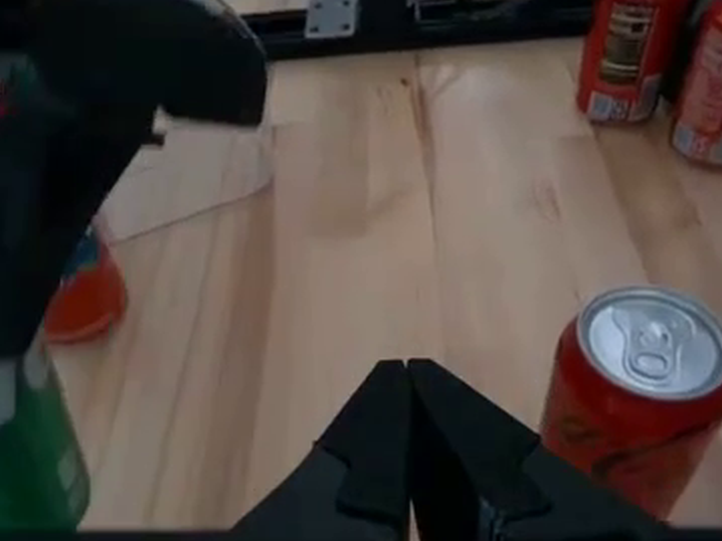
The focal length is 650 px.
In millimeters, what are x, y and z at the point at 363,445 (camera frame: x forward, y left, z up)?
(74, 0, -20)

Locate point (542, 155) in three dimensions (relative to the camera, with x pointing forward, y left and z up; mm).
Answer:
(525, -143, 91)

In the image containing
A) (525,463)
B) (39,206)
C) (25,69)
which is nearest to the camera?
(525,463)

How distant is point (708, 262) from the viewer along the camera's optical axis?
0.43 metres

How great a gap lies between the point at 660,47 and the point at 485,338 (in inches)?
10.44

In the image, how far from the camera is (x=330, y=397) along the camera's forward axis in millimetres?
383

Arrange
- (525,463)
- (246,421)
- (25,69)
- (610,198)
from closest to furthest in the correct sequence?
(525,463) → (25,69) → (246,421) → (610,198)

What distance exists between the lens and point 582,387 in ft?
0.81

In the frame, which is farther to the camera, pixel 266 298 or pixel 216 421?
pixel 266 298

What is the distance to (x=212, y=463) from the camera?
0.36m

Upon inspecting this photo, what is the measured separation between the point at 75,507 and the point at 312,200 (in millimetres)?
326

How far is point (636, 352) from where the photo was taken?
0.24m

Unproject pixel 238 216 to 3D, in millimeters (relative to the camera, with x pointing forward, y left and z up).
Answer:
(504, 96, 42)

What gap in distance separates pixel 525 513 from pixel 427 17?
26.87 inches

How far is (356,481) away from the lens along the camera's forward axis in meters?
0.07

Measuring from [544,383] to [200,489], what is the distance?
203 millimetres

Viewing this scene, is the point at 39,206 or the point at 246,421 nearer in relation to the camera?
the point at 39,206

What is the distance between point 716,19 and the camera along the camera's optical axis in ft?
1.42

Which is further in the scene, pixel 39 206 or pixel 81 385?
pixel 81 385

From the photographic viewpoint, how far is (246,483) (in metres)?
0.35

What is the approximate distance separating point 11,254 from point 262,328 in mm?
258

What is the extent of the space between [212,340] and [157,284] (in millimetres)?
72

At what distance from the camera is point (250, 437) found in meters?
0.37
